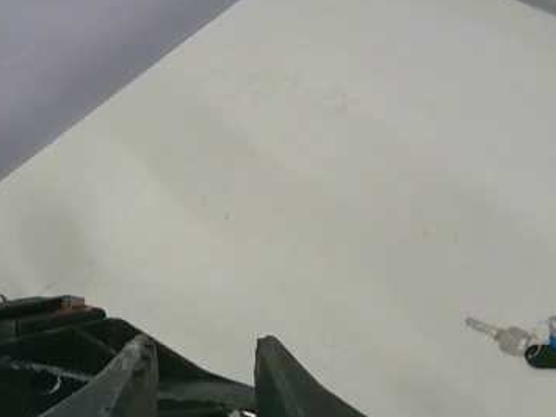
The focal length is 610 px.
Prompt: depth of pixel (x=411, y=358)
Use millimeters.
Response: Roughly 536 millimeters from the viewpoint.

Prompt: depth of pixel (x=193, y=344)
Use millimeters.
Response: Roughly 587 millimeters from the viewpoint.

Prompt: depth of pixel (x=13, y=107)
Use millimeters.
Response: Roughly 822 millimeters from the viewpoint.

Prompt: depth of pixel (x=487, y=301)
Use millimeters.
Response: Roughly 554 millimeters from the viewpoint.

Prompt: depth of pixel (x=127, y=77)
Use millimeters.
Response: Roughly 898 millimeters from the viewpoint.

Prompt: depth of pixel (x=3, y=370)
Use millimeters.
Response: Roughly 184 millimeters from the viewpoint.

